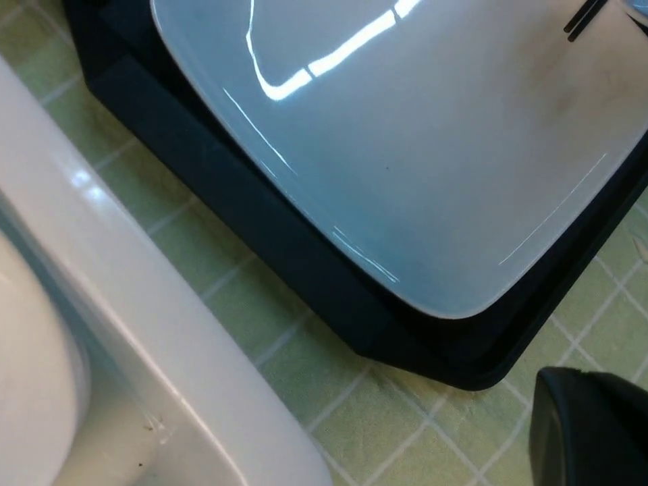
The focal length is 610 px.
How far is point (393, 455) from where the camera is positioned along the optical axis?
0.297 m

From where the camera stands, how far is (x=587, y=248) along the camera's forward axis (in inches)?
13.44

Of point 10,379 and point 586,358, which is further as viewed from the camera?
point 586,358

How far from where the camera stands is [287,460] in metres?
0.151

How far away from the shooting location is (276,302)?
29.8 cm

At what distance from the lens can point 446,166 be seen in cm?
33.0

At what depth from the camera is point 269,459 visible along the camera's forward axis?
15.0 centimetres

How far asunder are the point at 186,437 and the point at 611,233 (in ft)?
0.925

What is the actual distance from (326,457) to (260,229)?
0.368ft

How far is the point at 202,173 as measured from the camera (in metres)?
0.279

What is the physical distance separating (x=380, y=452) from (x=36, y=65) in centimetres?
24.4

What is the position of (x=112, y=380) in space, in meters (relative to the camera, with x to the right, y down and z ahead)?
(-0.093, 0.060, 0.273)

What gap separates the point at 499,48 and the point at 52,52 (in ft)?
0.779

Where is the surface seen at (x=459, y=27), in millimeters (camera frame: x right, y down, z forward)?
(78, -124, 350)

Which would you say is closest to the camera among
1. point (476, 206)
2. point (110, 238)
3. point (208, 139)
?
point (110, 238)

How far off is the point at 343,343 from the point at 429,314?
45 millimetres

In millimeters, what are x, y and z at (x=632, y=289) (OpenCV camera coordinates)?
(184, 28, 358)

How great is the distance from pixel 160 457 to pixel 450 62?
25.4 cm

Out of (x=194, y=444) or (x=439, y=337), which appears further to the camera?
(x=439, y=337)

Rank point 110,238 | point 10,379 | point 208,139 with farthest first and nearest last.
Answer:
point 208,139, point 10,379, point 110,238

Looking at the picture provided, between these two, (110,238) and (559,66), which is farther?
(559,66)

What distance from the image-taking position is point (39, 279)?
216 mm

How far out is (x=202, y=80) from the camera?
30.1 centimetres
